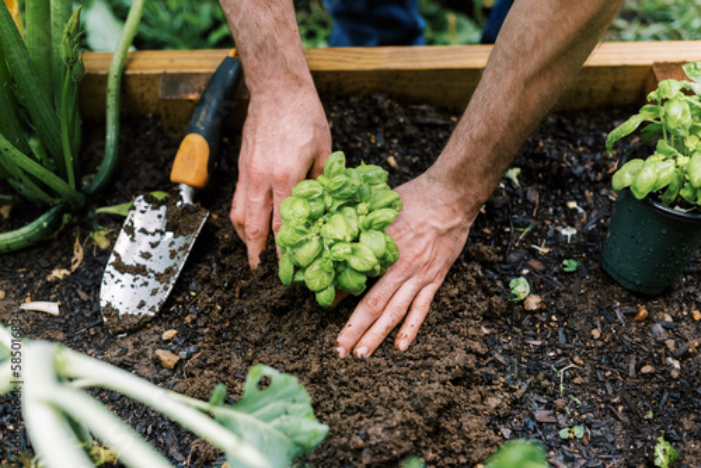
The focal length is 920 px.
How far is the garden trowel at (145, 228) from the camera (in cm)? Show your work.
Edges: (240, 61), (110, 331)
Real size ≈ 30.5 cm
Size in pixels = √((240 - 110)² + (331 - 61)²) = 300 px
Distance from the camera = focal length · real size / size in pixels = 920 · 30.5 / 300 = 93.5 cm
